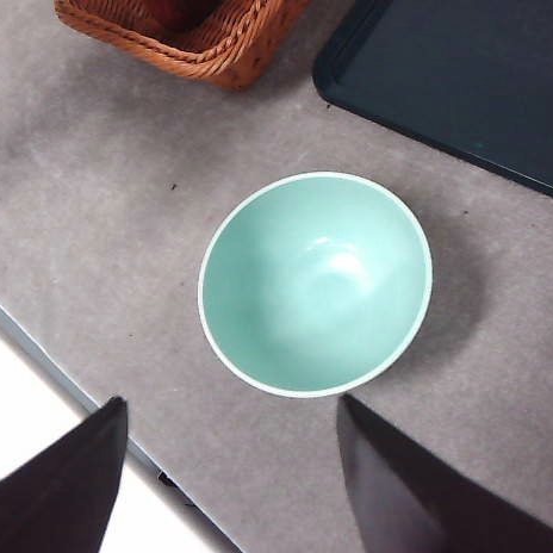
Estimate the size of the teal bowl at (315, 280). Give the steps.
Physical size ≈ 12.0 cm
Opposite edges: (199, 284), (430, 284)
Size in the image = 430 - 199 = 231 px
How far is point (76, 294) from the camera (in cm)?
39.8
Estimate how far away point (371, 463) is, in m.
0.10
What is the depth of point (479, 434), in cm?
27.0
